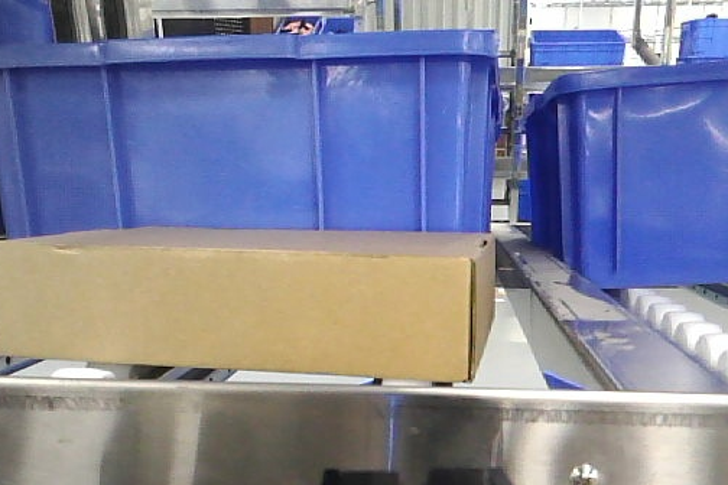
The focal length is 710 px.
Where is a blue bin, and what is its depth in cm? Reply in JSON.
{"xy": [712, 172], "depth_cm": 58.1}
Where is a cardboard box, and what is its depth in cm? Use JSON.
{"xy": [379, 303], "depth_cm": 32.5}
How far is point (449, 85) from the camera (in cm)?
46.6
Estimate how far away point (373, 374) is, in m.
0.334
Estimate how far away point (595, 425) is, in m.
0.225
